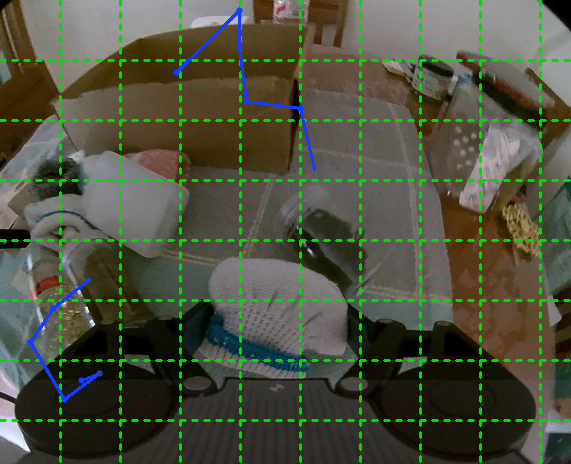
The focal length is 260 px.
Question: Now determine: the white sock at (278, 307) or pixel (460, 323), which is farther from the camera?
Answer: pixel (460, 323)

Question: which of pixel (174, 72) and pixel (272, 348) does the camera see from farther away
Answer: pixel (174, 72)

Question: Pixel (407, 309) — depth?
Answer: 18.3 centimeters

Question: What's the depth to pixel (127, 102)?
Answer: 19.3 centimeters

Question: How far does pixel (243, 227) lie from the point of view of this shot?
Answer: 22.4 centimeters

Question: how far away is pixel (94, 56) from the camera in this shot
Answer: 102.7 centimeters

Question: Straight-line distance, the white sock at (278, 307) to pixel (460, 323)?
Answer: 16.8 centimeters

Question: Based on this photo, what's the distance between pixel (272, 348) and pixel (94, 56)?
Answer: 187.3 centimeters

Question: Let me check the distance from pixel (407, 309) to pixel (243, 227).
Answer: 15.1 centimeters

